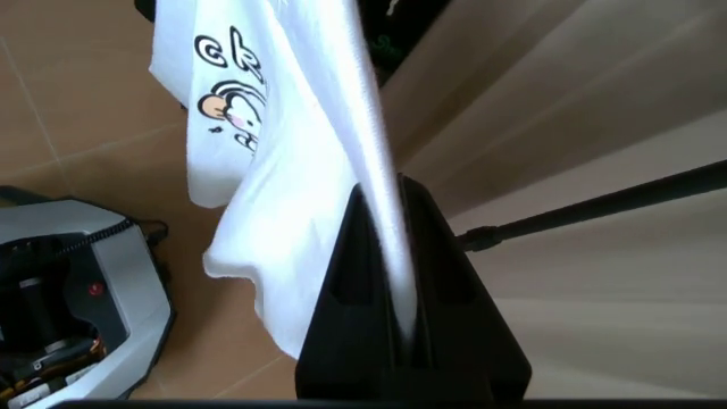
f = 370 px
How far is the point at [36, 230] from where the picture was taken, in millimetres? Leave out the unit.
823

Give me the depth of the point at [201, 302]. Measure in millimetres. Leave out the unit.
1082

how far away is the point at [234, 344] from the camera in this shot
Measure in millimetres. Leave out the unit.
1085

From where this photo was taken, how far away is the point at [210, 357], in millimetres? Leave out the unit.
1057

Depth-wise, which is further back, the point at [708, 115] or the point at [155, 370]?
point at [155, 370]

